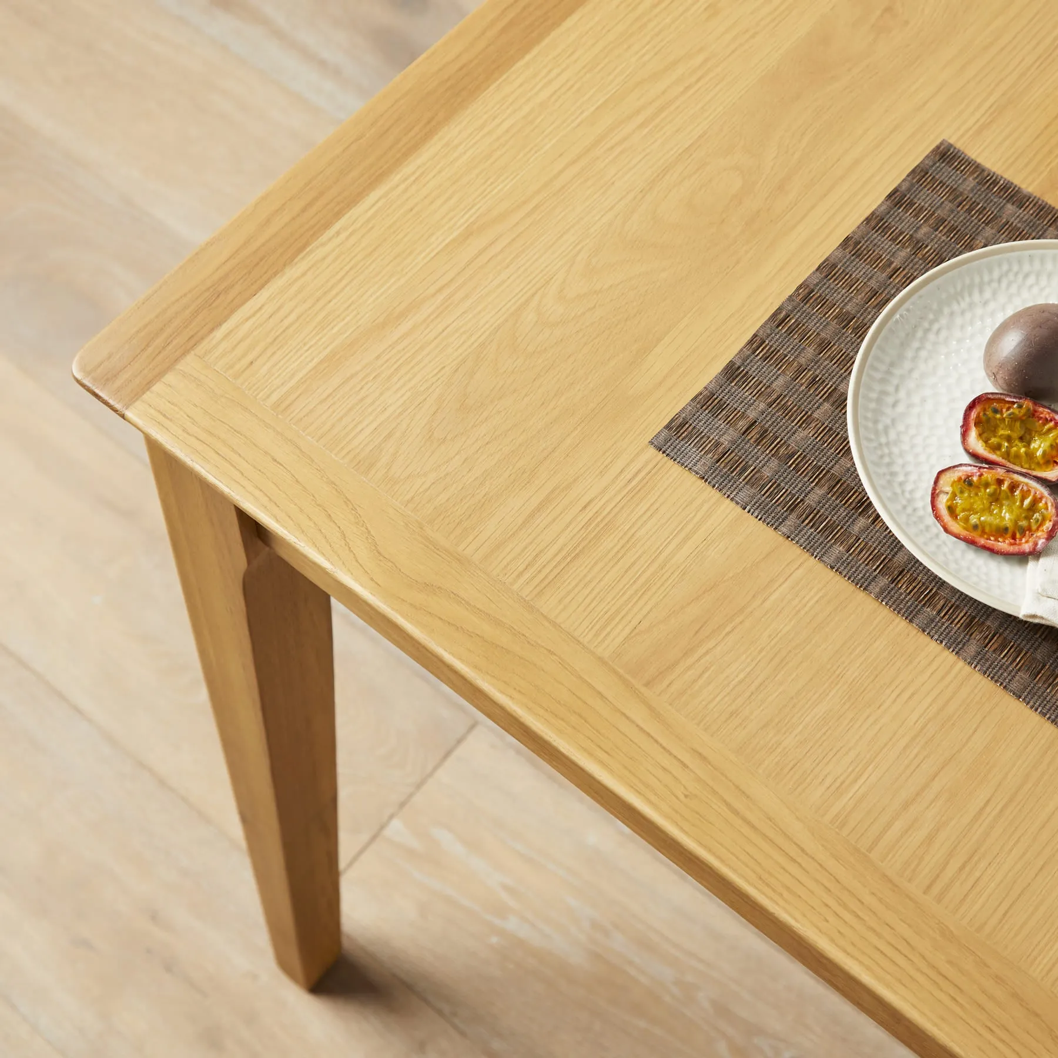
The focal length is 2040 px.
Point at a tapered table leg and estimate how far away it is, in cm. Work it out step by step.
Position in the image: (265, 709)
Opposite edges: (164, 451), (325, 967)
Span in the image = sqrt((325 - 164)^2 + (967 - 451)^2) = 541 px
True span ≈ 46.0 cm
Depth = focal length * true span / span in the image = 2040 * 46.0 / 541 = 173.5 cm
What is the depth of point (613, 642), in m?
1.405
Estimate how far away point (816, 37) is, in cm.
166.6
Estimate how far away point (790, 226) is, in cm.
157.1
